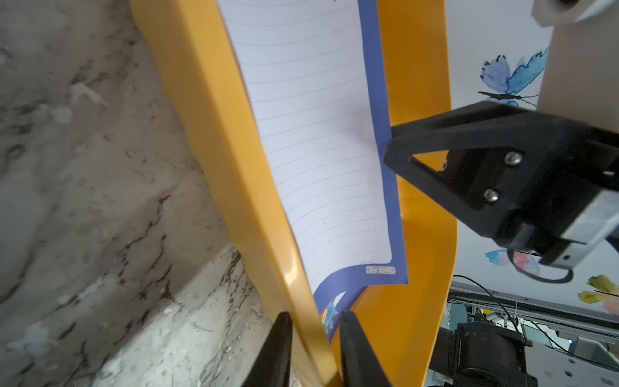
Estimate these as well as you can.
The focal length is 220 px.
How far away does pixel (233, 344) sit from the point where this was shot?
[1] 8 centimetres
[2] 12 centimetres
2
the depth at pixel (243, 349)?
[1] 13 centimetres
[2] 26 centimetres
1
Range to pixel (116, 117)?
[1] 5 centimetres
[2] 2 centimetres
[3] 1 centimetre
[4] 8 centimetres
4
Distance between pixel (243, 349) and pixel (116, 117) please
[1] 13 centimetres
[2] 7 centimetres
1
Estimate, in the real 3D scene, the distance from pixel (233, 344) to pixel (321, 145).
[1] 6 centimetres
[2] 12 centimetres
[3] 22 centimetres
2
